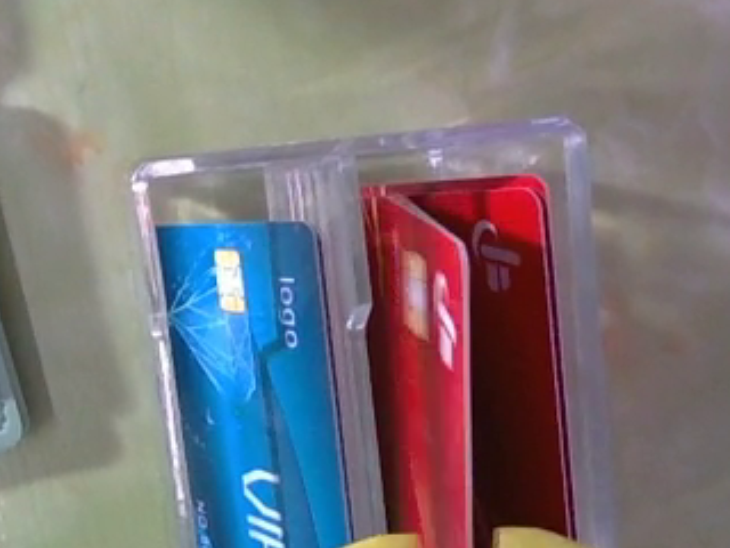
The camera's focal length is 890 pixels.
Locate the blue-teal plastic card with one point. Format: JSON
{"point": [249, 387]}
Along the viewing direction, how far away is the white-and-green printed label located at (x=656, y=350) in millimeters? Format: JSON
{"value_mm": null}
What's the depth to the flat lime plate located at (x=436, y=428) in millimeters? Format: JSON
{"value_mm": null}
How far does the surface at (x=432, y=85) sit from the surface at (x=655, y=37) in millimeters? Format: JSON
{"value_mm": 46}
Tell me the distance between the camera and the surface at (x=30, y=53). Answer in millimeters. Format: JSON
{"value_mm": 184}
